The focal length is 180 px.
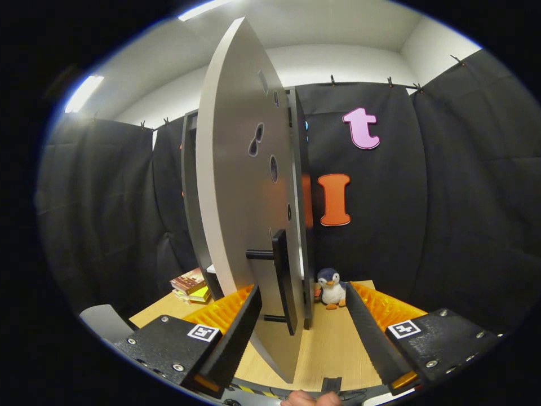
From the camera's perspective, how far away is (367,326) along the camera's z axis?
0.240ft

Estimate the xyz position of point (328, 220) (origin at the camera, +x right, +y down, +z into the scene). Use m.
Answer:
(0.262, 0.089, 0.803)

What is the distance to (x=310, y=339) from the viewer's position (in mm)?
419

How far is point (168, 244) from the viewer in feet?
3.55

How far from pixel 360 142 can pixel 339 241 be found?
539mm

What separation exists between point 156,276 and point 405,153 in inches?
65.38

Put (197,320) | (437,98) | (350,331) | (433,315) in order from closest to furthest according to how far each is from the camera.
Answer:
(433,315)
(197,320)
(350,331)
(437,98)

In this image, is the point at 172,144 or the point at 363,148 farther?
the point at 172,144

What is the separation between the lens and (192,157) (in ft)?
1.74

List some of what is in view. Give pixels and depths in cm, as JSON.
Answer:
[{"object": "wooden tabletop", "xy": [332, 344], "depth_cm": 37.0}, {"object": "small plush penguin", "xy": [330, 288], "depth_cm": 57.8}]

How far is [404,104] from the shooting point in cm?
61.6

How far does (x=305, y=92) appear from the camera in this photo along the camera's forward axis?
77.5cm

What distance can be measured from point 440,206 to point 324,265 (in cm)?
68.1

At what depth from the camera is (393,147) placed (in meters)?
0.67

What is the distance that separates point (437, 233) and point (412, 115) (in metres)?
0.70

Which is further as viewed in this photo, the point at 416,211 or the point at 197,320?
the point at 416,211

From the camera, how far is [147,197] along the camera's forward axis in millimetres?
1057

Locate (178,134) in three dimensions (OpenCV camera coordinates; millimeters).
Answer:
(-645, -528, 1068)
